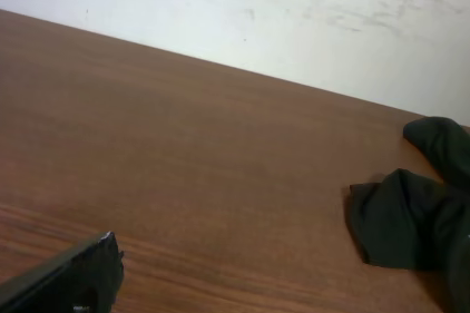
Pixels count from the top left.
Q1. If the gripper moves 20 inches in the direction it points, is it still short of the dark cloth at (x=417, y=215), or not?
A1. No.

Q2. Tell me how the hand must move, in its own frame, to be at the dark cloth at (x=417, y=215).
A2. 5.0 inches right, 6.5 inches down, 8.5 inches forward.

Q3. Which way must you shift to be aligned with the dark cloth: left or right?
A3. Right.

